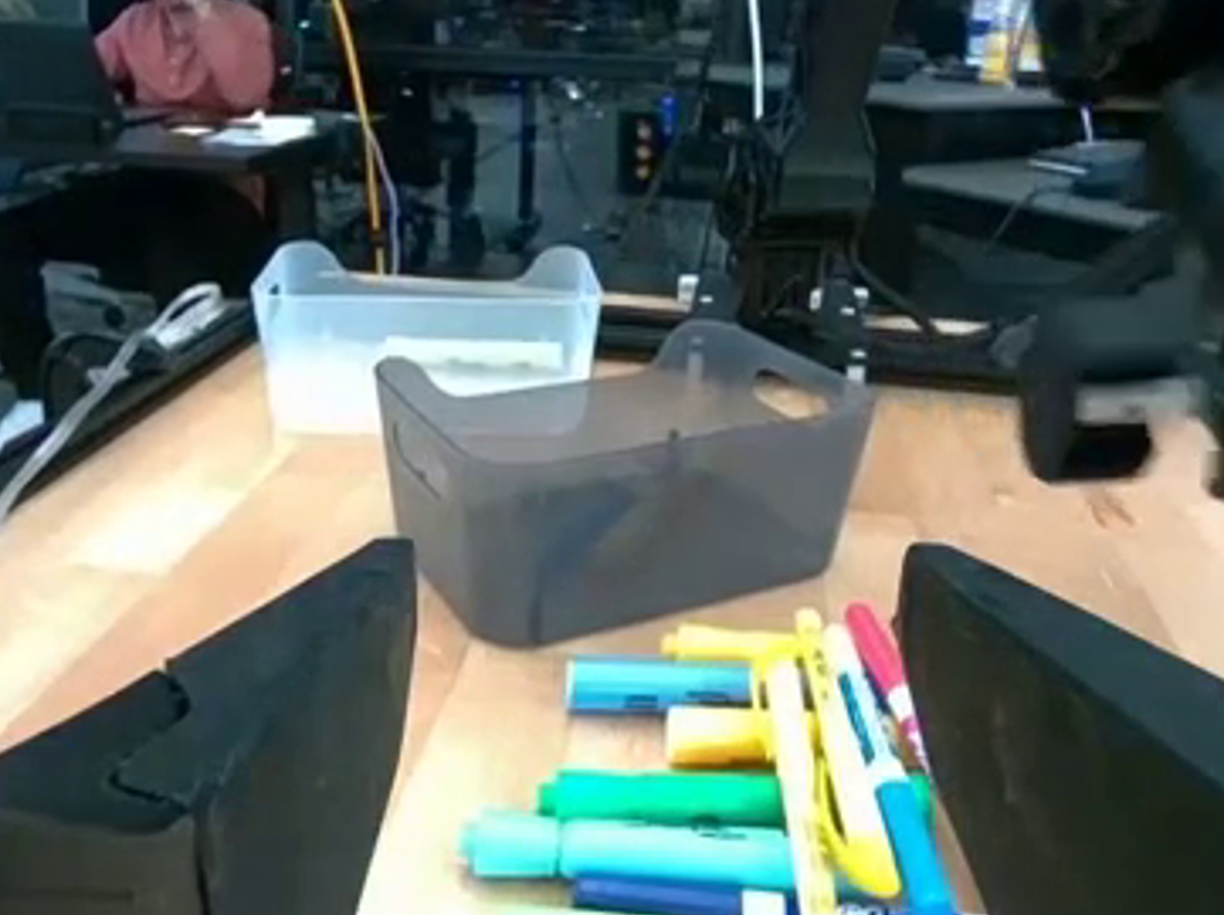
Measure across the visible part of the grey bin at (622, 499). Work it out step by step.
Physical size ≈ 19.9 cm
Edges: (395, 511), (860, 453)
Size in the image = √((860 − 395)² + (511 − 453)²) = 469 px
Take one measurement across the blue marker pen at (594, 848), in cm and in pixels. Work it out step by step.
Physical size ≈ 9.2 cm
Edges: (462, 842), (787, 857)
Size in the image = √((787 − 462)² + (857 − 842)²) = 325 px
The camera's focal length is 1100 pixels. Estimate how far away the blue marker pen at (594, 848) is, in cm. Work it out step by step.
Distance = focal length × physical size / size in the image = 1100 × 9.2 / 325 = 31.1 cm
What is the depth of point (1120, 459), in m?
0.33
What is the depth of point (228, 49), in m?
2.45
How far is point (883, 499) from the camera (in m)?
0.57
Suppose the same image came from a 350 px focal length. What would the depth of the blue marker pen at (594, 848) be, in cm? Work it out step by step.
Distance = focal length × physical size / size in the image = 350 × 9.2 / 325 = 9.9 cm
